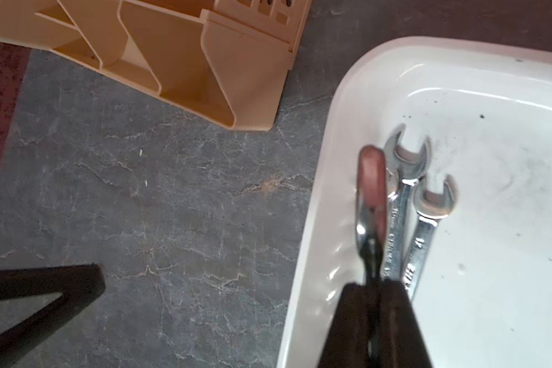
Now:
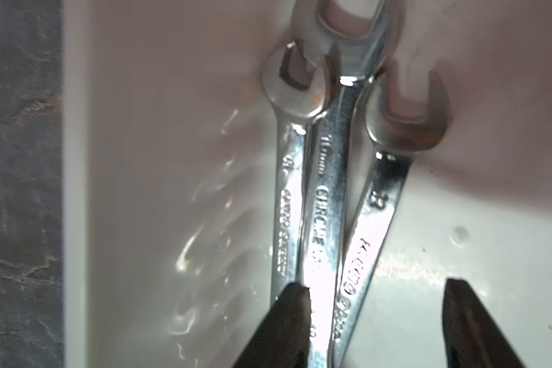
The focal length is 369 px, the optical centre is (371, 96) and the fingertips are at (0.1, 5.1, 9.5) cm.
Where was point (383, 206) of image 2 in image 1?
[422, 247]
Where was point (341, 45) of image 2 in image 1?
[404, 165]
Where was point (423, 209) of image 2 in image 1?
[442, 251]
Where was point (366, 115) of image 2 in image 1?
[414, 199]
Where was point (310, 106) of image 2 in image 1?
[389, 193]
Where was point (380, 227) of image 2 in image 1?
[420, 259]
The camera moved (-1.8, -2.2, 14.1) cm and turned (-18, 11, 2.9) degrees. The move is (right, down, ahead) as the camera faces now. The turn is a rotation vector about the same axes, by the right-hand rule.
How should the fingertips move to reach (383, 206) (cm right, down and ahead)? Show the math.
Match in image 1: (422, 247)
Lens distortion: small, but non-square pixels can throw off triangulation
Estimated depth ≈ 12.8 cm
Right of the camera ≈ 0.4 cm
Down from the camera ≈ 3.6 cm
Offset = (right, down, depth) - fingertips = (0.4, 3.6, 12.8) - (0.1, 5.1, 9.5) = (0.3, -1.5, 3.3) cm
Would closing now pinch that exact spot? no
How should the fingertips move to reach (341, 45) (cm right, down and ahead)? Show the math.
Match in image 1: (404, 165)
Lens distortion: small
With the camera's turn undone = (404, 165) rotated by (18, -11, -2.9) degrees = (333, 48)
Parallax in x = 333 - 341 = -8 px, too small to triangulate
Estimated depth ≈ 11.7 cm
Right of the camera = (x - centre x) * depth / focal length = (341 - 371) * 11.7 / 369 = -1.0 cm
Down from the camera = (y - centre y) * depth / focal length = (45 - 96) * 11.7 / 369 = -1.6 cm
Offset = (right, down, depth) - fingertips = (-1.0, -1.6, 11.7) - (0.1, 5.1, 9.5) = (-1.1, -6.7, 2.2) cm
Would closing now pinch that exact spot? no
